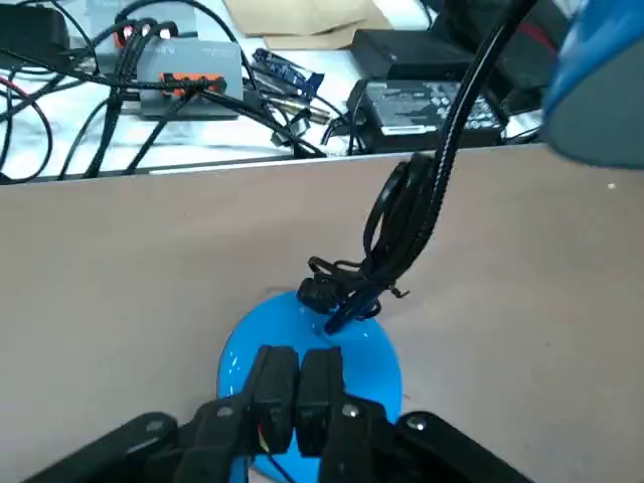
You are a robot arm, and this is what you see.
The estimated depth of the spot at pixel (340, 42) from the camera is 502 mm.
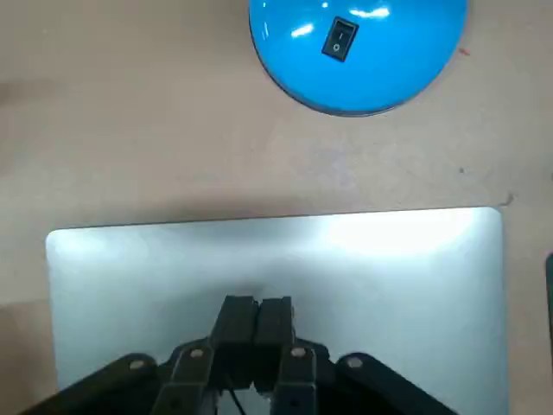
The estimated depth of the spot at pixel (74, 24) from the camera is 230 mm.
